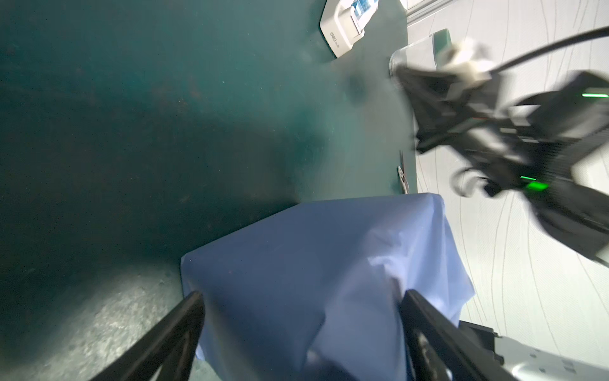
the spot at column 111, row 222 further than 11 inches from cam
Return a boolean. false
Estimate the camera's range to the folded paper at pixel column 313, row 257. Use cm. Approximately 10.6 centimetres.
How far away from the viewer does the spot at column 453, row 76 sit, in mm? Depth: 234 millimetres.
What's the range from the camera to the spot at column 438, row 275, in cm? Close to 11.7 centimetres.
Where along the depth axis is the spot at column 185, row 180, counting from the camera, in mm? I'd say 151 millimetres.
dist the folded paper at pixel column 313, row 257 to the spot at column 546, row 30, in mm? The distance is about 761 millimetres.
